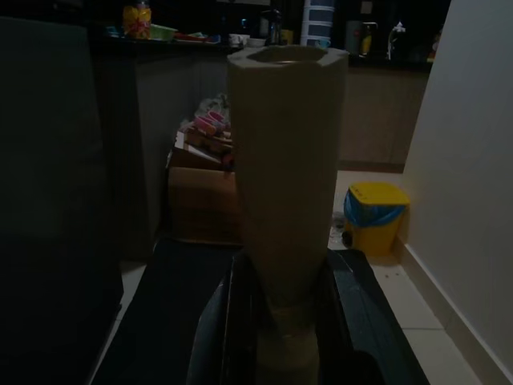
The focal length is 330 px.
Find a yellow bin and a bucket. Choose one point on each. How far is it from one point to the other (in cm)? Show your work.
Yellow bin: pixel (365, 192), depth ≈ 132.6 cm
Bucket: pixel (374, 204), depth ≈ 122.3 cm
Gap in the image plane ≈ 4.7 cm
Depth gap = 132.6 - 122.3 = 10.3 cm
Straight-line distance = √(gap in the image plane² + depth gap²) = √(4.7² + 10.3²) = 11.3 cm
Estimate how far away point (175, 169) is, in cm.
131.3
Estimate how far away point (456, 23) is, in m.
1.037
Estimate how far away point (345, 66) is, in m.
0.066
